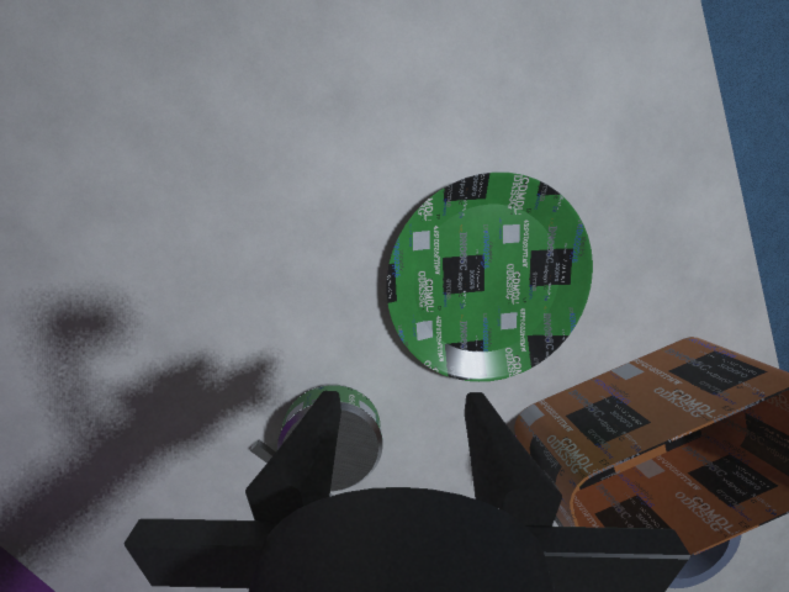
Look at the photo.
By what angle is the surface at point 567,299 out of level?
23°
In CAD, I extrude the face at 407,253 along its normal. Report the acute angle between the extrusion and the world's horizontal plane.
67°
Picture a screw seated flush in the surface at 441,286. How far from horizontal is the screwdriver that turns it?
90°
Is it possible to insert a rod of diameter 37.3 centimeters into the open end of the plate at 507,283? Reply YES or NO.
NO
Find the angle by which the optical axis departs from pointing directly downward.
16°
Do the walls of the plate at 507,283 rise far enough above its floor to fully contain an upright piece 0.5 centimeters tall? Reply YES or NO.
YES
